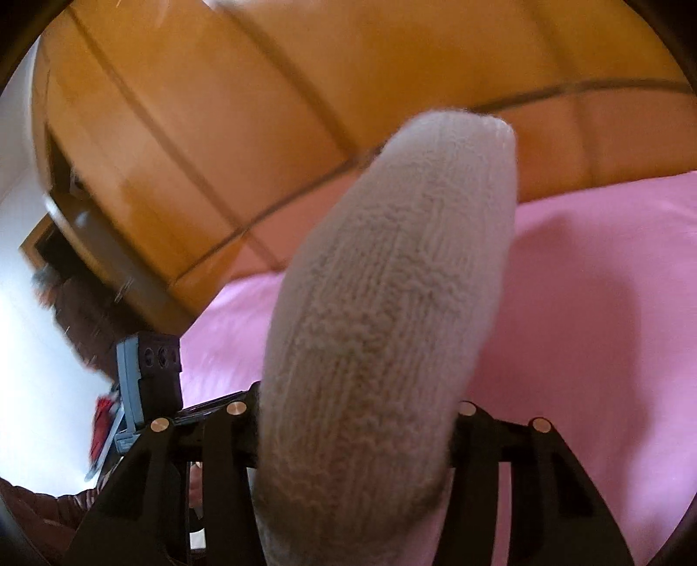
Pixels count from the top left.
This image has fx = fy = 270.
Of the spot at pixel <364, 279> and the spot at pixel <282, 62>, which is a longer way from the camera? spot at pixel <282, 62>
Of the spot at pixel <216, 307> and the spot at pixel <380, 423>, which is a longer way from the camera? spot at pixel <216, 307>
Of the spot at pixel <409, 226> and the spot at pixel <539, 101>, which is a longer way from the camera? spot at pixel <539, 101>
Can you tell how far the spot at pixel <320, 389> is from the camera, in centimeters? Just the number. 6.5
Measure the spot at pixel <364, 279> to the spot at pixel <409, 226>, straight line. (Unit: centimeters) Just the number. 2.1
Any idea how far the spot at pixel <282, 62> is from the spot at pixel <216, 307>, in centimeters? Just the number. 68.1
